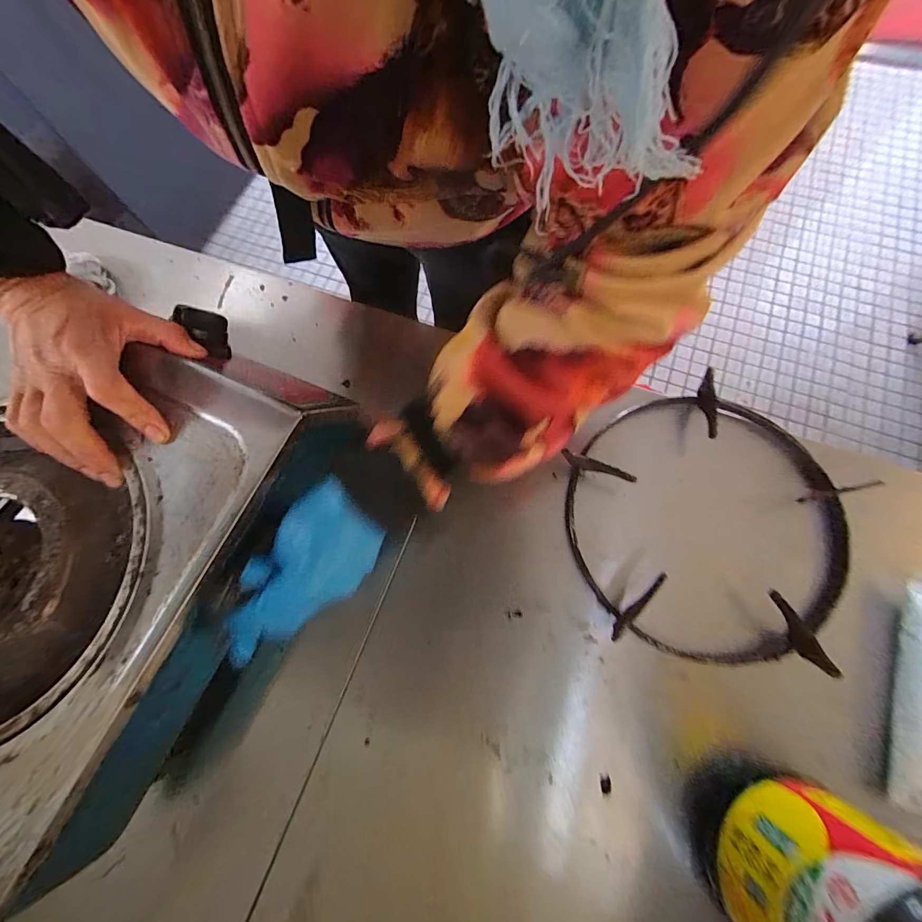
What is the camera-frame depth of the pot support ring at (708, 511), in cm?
33.0
